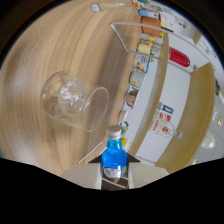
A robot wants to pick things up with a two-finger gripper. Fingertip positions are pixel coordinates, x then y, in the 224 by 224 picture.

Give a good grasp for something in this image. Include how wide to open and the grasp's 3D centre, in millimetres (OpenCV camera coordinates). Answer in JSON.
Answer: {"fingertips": [[68, 130], [89, 73]], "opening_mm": 86, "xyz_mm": [-48, -15, 113]}

